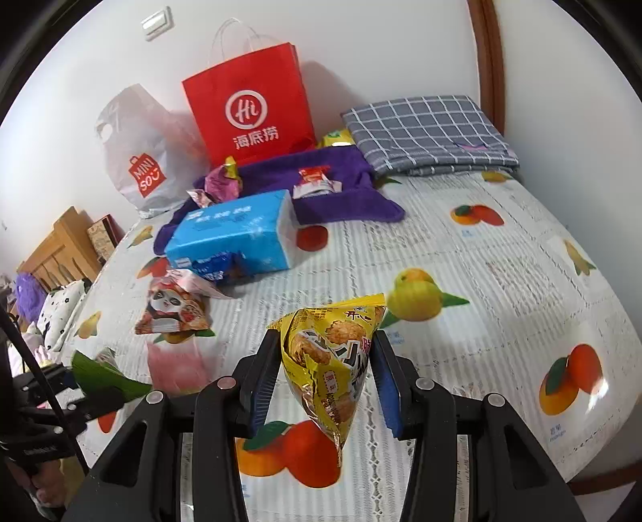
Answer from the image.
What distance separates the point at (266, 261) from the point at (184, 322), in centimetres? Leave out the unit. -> 11.0
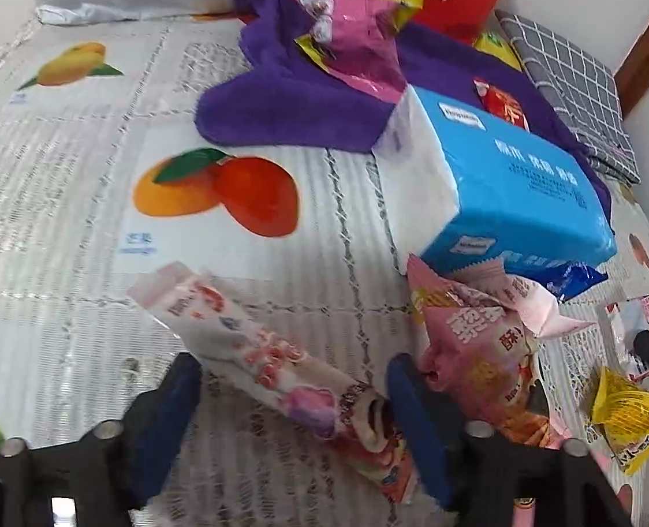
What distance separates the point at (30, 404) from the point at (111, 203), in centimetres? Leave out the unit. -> 9.8
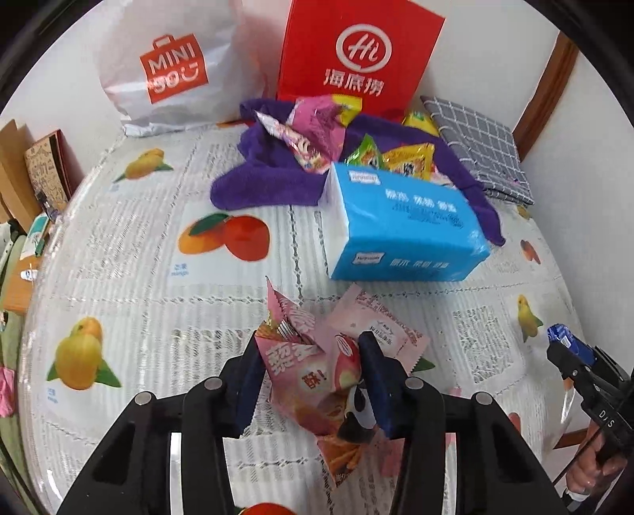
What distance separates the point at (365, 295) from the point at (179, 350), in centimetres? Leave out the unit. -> 14.7
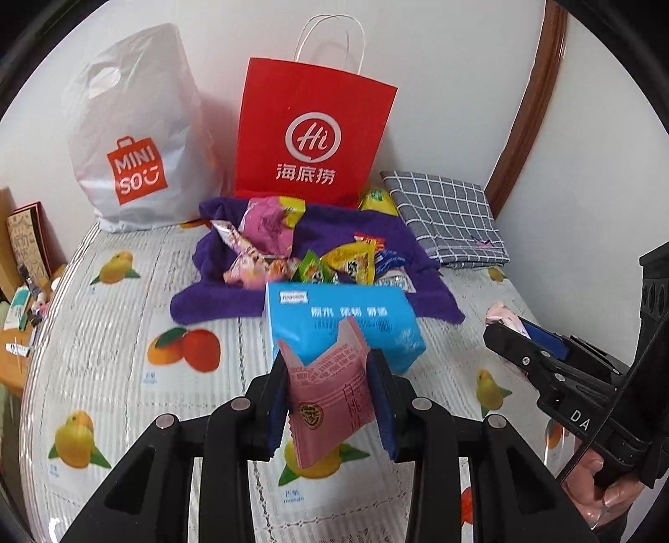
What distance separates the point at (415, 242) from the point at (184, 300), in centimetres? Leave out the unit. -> 36.6
